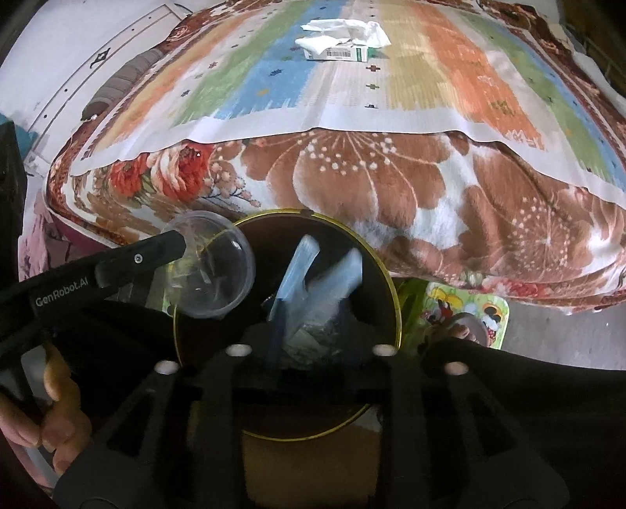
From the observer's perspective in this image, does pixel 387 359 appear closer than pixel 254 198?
Yes

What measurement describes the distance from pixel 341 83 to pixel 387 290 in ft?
0.811

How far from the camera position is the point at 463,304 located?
407 millimetres

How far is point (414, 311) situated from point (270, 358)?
1.459 ft

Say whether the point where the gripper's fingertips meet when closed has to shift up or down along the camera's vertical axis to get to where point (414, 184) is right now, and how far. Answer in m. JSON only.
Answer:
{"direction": "up", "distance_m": 0.093}

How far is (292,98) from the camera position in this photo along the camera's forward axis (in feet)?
0.810

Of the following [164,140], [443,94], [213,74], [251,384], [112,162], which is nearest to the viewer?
[251,384]

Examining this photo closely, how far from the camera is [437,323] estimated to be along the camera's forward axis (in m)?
0.409

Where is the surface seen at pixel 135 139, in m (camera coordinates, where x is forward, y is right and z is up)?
(0.313, -0.314, 0.194)

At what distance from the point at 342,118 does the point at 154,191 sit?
0.276 meters

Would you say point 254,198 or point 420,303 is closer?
point 254,198

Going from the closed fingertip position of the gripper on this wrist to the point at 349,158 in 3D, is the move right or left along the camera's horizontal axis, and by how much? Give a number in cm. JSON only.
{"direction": "right", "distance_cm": 3.4}

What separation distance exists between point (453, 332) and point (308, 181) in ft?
1.195

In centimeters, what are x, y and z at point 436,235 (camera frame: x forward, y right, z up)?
(22.2, 12.9, 1.3)

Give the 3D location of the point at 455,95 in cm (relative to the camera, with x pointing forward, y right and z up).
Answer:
(20.8, 17.4, 18.4)

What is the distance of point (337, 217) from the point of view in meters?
0.248

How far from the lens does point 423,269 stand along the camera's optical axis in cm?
27.9

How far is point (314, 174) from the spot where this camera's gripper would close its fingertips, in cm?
13.9

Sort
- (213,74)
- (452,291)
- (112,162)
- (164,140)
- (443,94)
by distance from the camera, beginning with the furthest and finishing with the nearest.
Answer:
(452,291) → (213,74) → (112,162) → (164,140) → (443,94)

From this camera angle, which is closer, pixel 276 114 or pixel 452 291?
pixel 276 114

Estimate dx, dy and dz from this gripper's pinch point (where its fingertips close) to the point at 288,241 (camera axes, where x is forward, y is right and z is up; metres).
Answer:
(0.163, -0.029, 0.044)

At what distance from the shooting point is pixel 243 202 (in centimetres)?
26.1

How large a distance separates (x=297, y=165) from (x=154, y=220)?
34.3 centimetres

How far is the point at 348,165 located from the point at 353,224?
65 mm

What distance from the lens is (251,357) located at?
7.3cm

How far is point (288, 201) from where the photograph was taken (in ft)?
0.816

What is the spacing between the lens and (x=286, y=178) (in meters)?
0.230
